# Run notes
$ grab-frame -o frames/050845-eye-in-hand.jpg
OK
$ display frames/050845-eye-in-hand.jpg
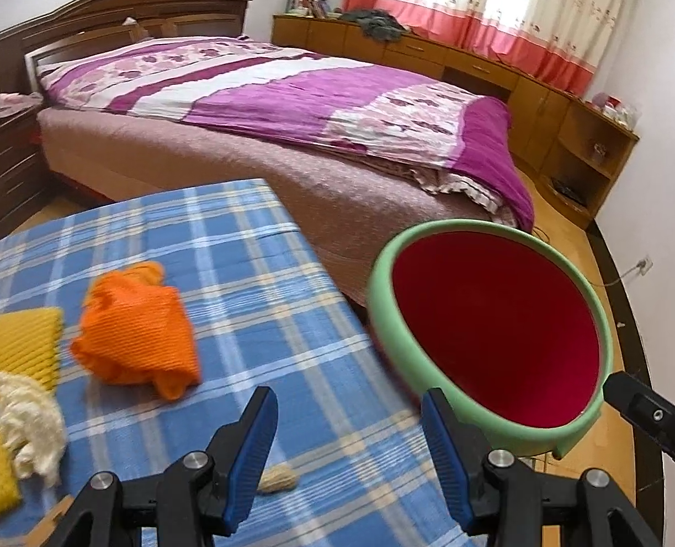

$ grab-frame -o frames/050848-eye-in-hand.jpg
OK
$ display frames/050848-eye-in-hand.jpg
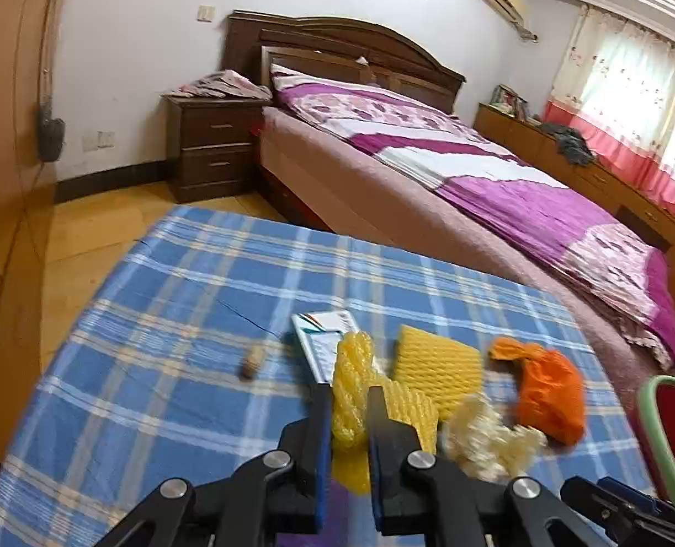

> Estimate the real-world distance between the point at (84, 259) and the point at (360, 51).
roughly 197.7 centimeters
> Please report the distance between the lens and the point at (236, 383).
Estimated at 21.8 centimeters.
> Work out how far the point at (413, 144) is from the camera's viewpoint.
The point at (413, 144) sits about 135.4 centimeters away.
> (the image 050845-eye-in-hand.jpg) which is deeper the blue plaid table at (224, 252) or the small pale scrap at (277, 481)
The blue plaid table is farther.
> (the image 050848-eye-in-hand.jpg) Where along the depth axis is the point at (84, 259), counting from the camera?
Around 107.9 centimeters.
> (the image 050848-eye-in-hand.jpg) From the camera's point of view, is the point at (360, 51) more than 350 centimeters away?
no
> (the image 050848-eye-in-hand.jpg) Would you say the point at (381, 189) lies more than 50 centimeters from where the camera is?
yes
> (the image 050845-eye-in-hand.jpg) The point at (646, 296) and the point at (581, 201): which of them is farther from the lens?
The more distant is the point at (581, 201).
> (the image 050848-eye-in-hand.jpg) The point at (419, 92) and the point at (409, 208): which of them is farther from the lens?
The point at (419, 92) sits farther back.
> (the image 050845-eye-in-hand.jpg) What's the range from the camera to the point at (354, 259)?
Depth: 72.3 centimeters.
